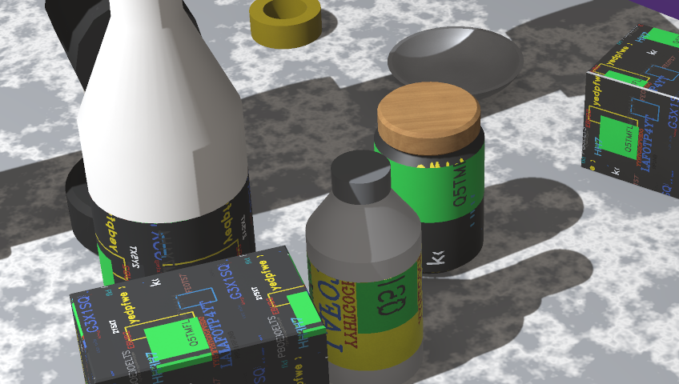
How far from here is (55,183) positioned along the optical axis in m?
1.014

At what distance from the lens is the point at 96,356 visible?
633 millimetres

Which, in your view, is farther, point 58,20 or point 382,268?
point 58,20

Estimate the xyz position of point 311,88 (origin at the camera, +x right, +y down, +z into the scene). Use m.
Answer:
(-0.019, -0.072, 1.096)

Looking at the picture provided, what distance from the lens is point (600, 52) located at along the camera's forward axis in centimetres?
111.9

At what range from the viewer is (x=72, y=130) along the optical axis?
1065 mm

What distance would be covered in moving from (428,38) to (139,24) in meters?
0.455

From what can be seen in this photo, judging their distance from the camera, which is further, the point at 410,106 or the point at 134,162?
the point at 410,106

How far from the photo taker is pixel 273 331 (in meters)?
0.640

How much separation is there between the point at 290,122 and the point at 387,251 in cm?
28.4

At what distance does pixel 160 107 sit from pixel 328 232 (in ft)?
0.457

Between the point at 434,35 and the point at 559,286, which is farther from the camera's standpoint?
the point at 434,35

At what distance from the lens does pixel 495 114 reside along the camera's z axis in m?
1.058

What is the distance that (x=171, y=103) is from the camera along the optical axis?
0.696 metres

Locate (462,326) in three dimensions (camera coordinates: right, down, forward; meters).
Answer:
(0.068, 0.075, 0.883)

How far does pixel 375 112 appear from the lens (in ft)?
3.501

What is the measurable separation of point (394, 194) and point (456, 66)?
31.7cm
